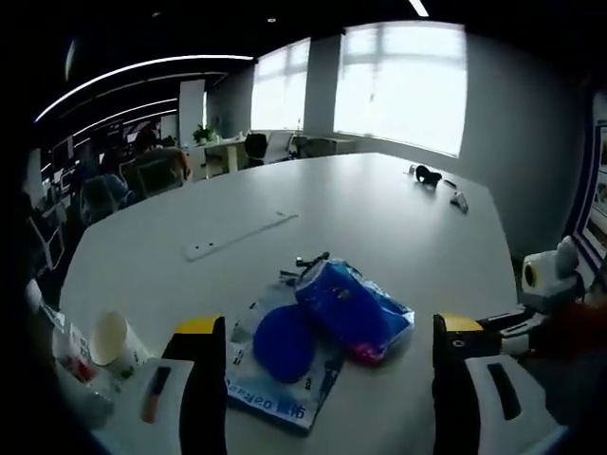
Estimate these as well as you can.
The camera sees the surface at column 237, row 268 at a depth of 33 cm.
Of the surface at column 376, row 202 and the surface at column 233, row 74, the camera is farther from the surface at column 233, row 74.
Comparing the surface at column 355, row 351 with the surface at column 171, row 115, the nearer to the camera is the surface at column 355, row 351.
The depth of the surface at column 386, row 166 is 124 cm.
Measured point to point, the surface at column 309, row 371 and the surface at column 171, row 115 are 613 cm apart.
distance from the surface at column 233, row 74 to the surface at column 237, row 268 is roughly 577 cm
